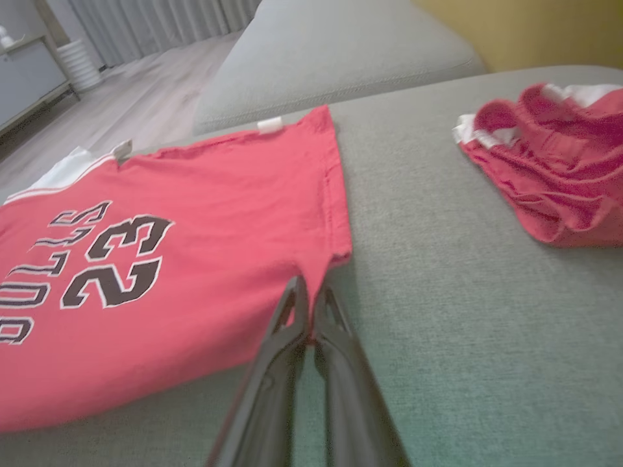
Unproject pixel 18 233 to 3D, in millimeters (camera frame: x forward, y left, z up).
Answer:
(309, 295, 0)

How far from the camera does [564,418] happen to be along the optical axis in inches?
5.06

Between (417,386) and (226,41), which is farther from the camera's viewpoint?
(226,41)

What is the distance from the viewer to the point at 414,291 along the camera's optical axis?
180mm

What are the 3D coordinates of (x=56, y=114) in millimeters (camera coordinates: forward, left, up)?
(2464, 1978, 927)

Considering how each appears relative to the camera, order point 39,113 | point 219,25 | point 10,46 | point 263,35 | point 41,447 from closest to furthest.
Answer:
point 41,447 < point 263,35 < point 10,46 < point 39,113 < point 219,25

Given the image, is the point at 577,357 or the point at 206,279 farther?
the point at 206,279

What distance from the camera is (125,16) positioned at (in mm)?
3222

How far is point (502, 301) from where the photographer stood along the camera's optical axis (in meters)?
0.167

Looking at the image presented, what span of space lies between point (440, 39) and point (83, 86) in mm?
3315

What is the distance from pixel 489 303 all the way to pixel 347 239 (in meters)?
0.087

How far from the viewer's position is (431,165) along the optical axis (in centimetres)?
25.8

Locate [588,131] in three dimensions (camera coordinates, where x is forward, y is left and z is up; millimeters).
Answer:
(209, -180, 66)

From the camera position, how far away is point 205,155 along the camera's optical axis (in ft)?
1.108

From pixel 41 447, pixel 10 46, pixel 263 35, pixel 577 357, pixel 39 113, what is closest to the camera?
pixel 577 357

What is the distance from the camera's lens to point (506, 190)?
0.210 metres

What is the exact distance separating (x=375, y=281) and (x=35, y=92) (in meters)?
3.015

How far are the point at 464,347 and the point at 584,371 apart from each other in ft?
0.169

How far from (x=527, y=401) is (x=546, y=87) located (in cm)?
20.6

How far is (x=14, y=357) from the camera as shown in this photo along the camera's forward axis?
0.616 ft

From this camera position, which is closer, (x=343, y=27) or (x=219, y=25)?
(x=343, y=27)

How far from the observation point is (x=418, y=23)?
26.60 inches

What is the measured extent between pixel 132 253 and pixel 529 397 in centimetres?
26.4
